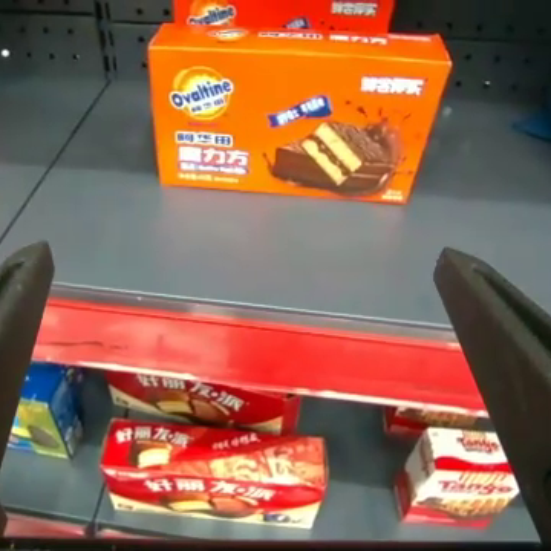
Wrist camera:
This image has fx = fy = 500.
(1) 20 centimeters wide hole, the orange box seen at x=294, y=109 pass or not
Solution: Yes
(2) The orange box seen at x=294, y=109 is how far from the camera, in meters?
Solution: 0.332 meters
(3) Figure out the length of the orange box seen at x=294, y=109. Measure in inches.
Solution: 7.4 inches
